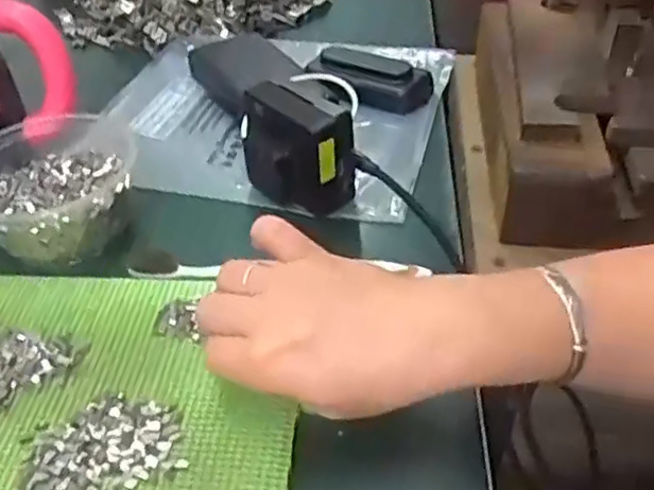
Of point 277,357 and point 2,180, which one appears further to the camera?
point 2,180

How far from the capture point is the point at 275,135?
475mm

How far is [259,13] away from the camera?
0.72 meters

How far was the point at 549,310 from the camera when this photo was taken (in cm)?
31.3

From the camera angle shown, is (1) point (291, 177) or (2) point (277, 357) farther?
(1) point (291, 177)

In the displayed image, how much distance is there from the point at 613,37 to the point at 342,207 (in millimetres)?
197

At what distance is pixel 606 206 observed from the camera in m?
0.45

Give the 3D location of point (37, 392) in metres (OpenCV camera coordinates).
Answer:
(-0.152, 0.078, 0.372)

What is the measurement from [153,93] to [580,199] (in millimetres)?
373

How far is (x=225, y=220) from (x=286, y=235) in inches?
6.81

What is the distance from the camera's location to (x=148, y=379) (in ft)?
1.23

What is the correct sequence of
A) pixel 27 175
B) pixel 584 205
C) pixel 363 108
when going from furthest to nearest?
pixel 363 108 → pixel 27 175 → pixel 584 205

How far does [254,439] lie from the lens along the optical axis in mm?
349

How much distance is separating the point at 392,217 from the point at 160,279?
0.16m

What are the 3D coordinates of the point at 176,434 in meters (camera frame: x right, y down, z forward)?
(-0.074, 0.093, 0.349)

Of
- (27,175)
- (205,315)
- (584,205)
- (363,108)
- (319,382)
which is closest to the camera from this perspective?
(319,382)

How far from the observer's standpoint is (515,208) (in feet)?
1.49

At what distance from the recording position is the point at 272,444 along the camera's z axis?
1.139 ft

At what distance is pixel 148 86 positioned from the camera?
0.65 m

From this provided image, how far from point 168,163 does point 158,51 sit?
220 mm

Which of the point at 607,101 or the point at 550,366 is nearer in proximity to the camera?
the point at 550,366

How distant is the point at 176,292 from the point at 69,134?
15.7 centimetres

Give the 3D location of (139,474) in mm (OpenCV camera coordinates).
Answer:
(-88, 108, 333)
